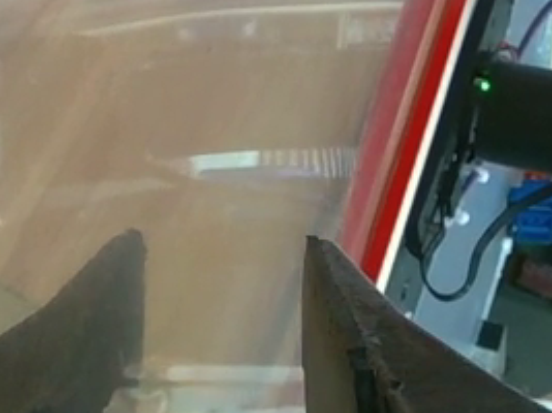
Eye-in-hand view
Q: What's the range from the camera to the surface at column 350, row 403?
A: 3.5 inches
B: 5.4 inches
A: A
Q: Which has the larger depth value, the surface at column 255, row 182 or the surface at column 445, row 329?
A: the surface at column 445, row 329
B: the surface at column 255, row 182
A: A
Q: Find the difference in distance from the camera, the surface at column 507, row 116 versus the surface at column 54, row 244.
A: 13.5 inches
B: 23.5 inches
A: A
